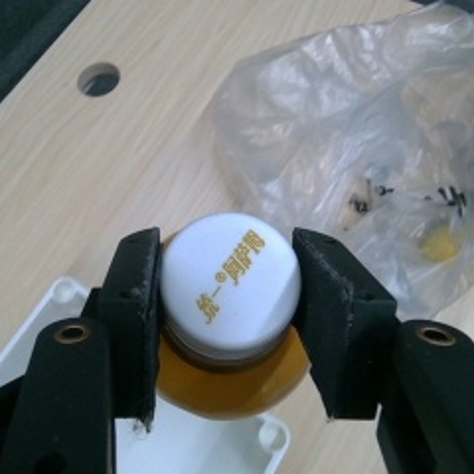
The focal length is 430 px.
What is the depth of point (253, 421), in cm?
32.8
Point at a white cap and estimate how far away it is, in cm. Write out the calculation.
Pixel: (228, 271)
Edges: (230, 214), (230, 362)
Size in the image = 362 - 214 = 148 px
True size ~ 3.1 cm
Distance from the camera = focal length * true size / size in the image = 430 * 3.1 / 148 = 9.0 cm
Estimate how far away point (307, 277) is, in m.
0.092
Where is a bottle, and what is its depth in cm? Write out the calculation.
Pixel: (234, 360)
Edges: (234, 214), (234, 417)
Size in the image = 417 - 214 = 203 px
True size ~ 4.7 cm
Distance from the camera = focal length * true size / size in the image = 430 * 4.7 / 203 = 10.0 cm
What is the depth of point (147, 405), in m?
0.076
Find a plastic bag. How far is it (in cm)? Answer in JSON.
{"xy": [372, 151], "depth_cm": 35.6}
